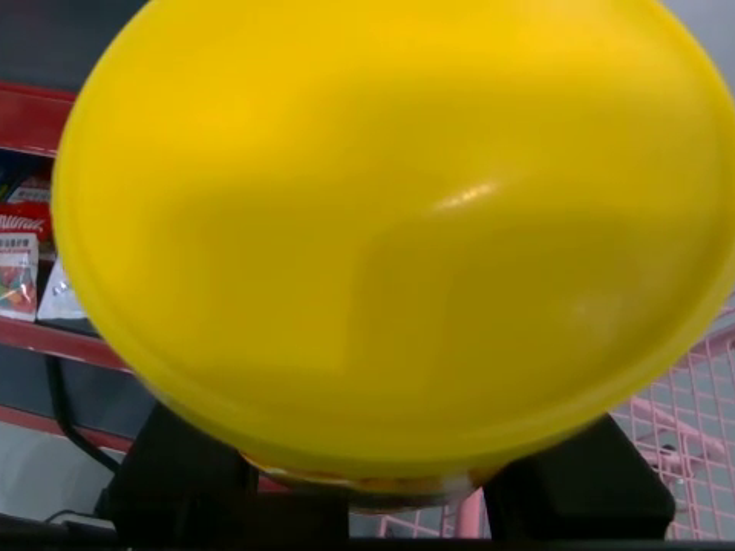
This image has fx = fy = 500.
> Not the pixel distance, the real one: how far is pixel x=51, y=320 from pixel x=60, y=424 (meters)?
0.436
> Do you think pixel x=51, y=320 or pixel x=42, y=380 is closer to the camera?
pixel x=51, y=320
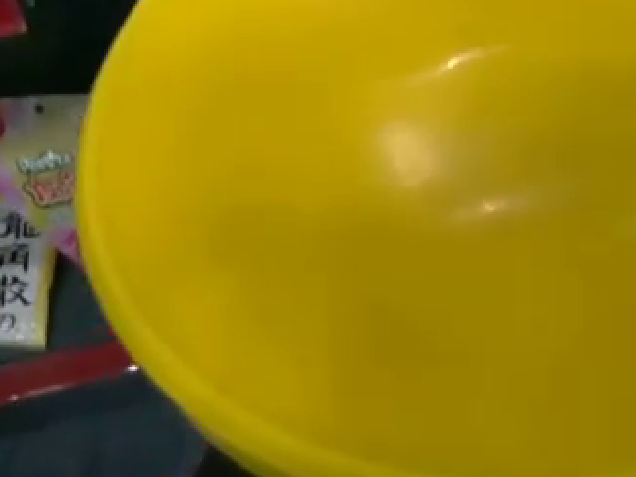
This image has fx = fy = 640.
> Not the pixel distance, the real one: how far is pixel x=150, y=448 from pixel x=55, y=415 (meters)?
0.165
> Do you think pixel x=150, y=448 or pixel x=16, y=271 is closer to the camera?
pixel x=16, y=271
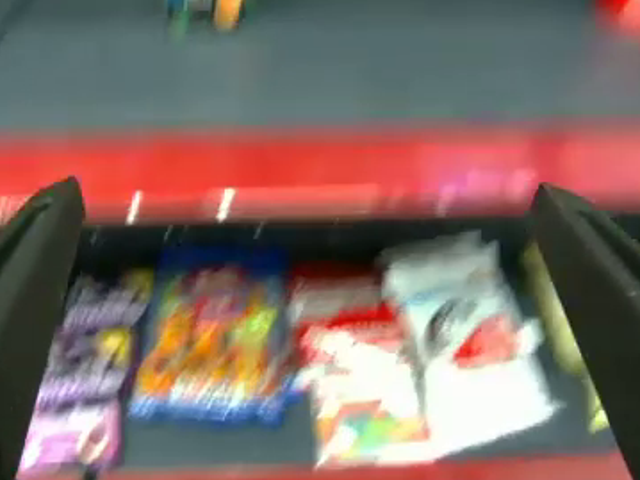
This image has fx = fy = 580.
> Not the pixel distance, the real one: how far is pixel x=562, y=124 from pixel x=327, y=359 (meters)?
0.400
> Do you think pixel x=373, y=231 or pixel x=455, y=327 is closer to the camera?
pixel x=455, y=327
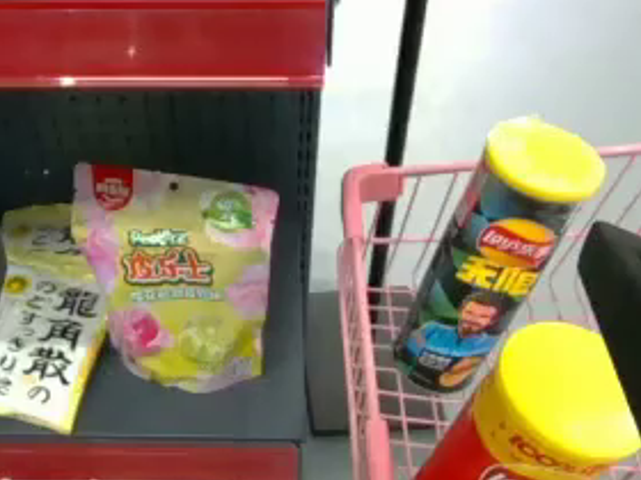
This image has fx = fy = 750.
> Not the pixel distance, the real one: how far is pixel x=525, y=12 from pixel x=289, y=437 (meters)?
1.944
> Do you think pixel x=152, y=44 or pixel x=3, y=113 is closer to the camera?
pixel x=152, y=44
